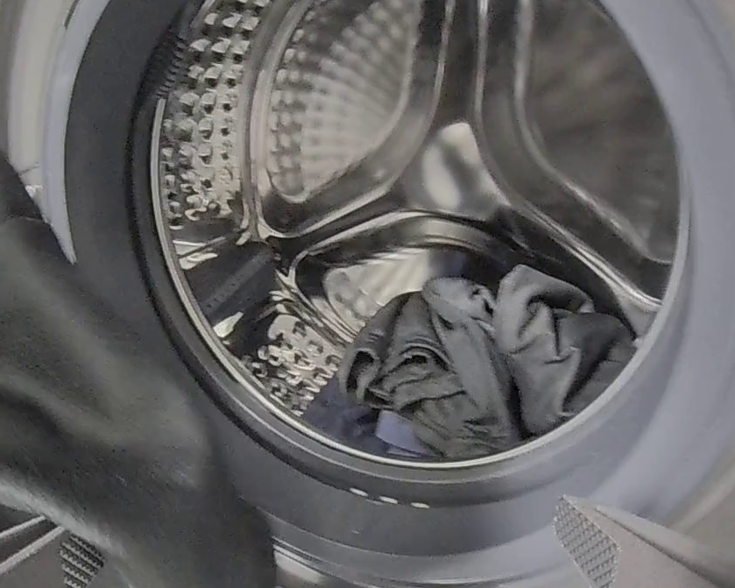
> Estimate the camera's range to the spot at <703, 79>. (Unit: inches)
~3.6 in.
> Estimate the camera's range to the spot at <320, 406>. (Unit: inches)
~17.3 in.
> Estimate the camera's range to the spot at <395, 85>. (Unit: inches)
~16.0 in.
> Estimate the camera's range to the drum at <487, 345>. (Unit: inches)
~12.0 in.
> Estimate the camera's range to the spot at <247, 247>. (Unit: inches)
~19.7 in.
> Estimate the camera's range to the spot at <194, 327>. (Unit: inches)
~12.3 in.
